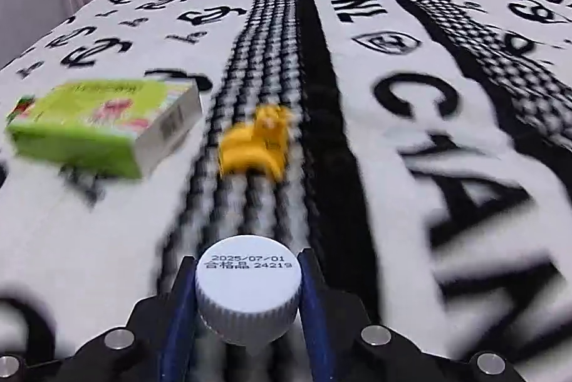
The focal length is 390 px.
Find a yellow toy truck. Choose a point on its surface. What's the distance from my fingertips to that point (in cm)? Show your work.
Where the fingertips would meet: at (252, 278), depth: about 12.9 cm
Yellow toy truck: at (255, 142), depth: about 22.2 cm
Ahead = object depth - fingertip depth = 22.2 - 12.9 = 9.3 cm
Right of the fingertips: about 0.3 cm
Down from the fingertips: about -5.4 cm
Straight-line distance = sqrt(ahead^2 + right^2 + down^2) = sqrt(9.3^2 + 0.3^2 + (-5.4)^2) = 10.8 cm
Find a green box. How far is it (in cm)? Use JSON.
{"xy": [108, 124], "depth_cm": 24.1}
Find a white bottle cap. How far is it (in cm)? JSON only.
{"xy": [249, 293], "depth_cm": 10.3}
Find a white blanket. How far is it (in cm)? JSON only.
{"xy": [465, 126], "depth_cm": 23.8}
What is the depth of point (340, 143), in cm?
23.5
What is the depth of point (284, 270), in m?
0.11
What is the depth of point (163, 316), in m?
0.09
